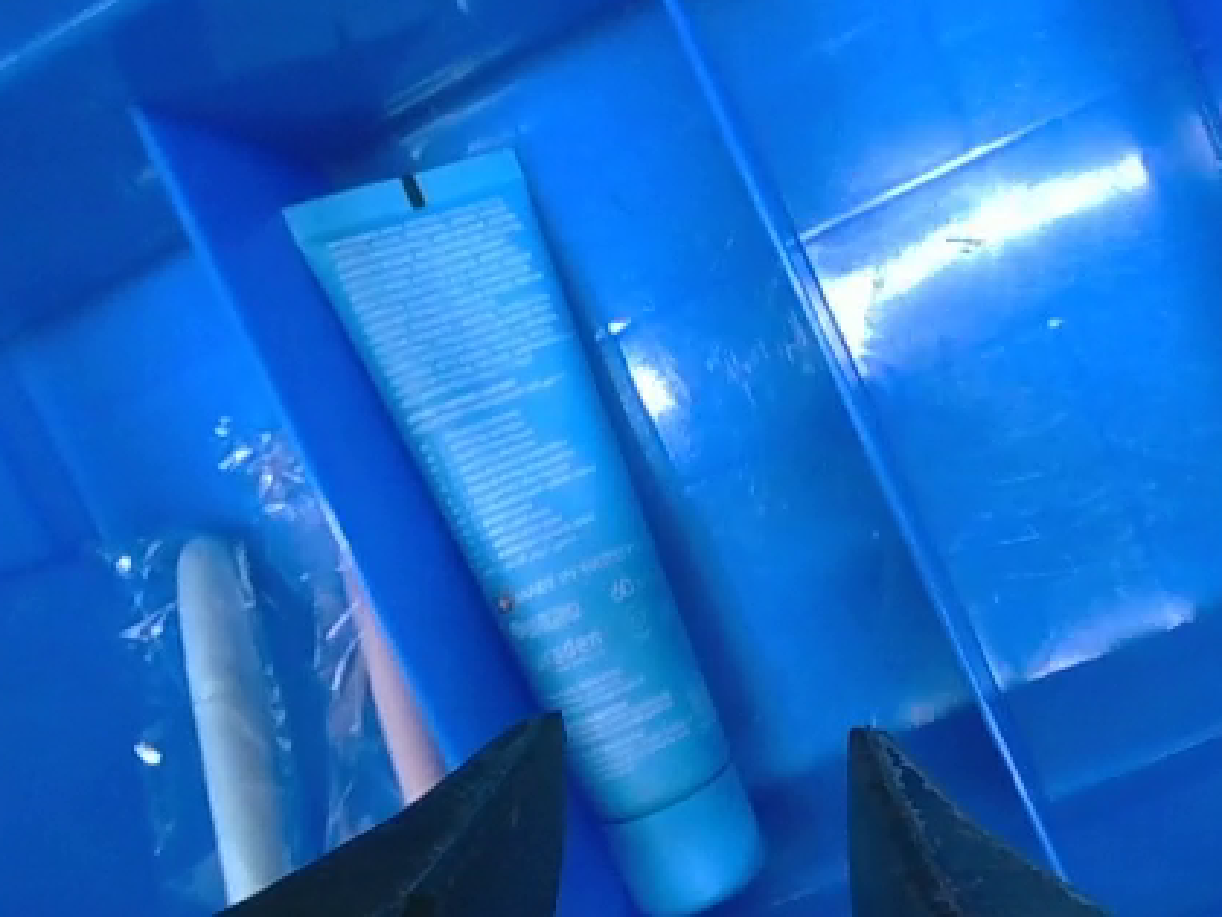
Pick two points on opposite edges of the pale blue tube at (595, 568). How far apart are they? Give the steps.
True size ≈ 14.7 cm
Edge pixels: (396, 181), (752, 872)
Apparent size = √((752 - 396)² + (872 - 181)²) = 777 px
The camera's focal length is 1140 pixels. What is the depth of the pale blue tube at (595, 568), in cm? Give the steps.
Depth = focal length × true size / apparent size = 1140 × 14.7 / 777 = 21.6 cm
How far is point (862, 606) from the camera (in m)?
0.228
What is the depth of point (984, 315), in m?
0.217
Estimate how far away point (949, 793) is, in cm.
23.2
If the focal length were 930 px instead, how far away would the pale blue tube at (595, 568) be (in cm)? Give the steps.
Depth = focal length × true size / apparent size = 930 × 14.7 / 777 = 17.6 cm
